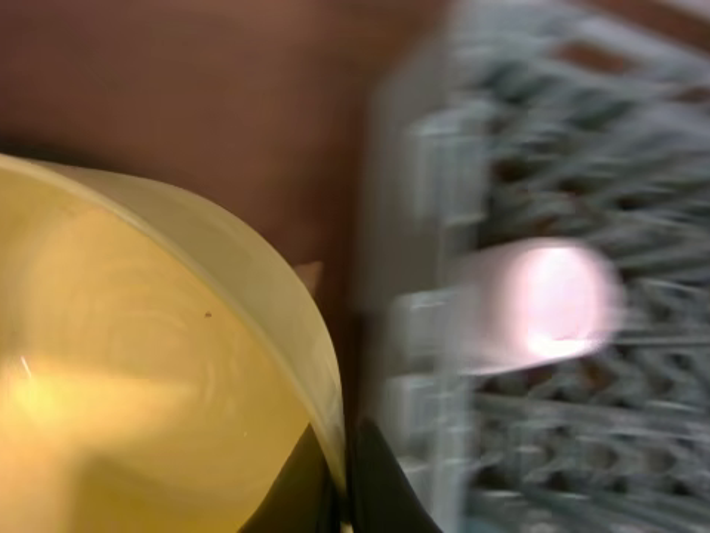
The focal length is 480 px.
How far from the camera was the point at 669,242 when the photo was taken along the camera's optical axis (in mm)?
357

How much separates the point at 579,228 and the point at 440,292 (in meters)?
0.18

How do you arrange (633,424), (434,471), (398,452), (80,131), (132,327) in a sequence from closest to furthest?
1. (132,327)
2. (434,471)
3. (398,452)
4. (80,131)
5. (633,424)

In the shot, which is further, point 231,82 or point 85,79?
point 231,82

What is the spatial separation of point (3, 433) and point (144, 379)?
3.8 centimetres

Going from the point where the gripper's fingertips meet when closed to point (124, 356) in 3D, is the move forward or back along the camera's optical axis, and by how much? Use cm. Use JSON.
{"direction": "forward", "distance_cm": 4.8}

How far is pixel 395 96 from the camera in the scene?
303 mm

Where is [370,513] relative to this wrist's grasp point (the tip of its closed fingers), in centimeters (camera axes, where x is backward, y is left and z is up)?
(3.5, -0.6, 0.4)

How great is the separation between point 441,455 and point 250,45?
0.879 feet

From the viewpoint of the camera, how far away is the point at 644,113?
0.34 meters

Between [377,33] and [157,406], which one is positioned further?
[377,33]

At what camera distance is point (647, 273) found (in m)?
0.36

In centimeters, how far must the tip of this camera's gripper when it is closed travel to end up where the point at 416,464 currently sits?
14.5

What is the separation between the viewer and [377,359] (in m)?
0.27

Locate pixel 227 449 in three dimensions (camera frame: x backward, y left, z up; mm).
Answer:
(-138, 37, -53)

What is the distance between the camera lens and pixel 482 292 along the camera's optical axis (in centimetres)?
22.6

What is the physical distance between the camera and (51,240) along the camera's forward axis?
123mm

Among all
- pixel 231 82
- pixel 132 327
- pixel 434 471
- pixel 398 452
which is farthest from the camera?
pixel 231 82

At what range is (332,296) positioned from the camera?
0.30 meters

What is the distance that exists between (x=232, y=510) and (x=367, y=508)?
91 millimetres

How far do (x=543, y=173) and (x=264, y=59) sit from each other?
0.21 meters

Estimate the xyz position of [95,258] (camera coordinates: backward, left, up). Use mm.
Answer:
(-131, 73, 2)

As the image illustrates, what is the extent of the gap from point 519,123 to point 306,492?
338 millimetres

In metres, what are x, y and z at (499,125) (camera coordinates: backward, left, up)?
(-0.348, -0.103, 0.101)

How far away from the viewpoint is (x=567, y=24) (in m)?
0.27

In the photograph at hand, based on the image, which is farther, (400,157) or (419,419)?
(400,157)

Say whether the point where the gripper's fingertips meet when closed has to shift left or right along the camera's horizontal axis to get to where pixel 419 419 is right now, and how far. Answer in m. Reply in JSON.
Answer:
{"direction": "right", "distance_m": 0.035}
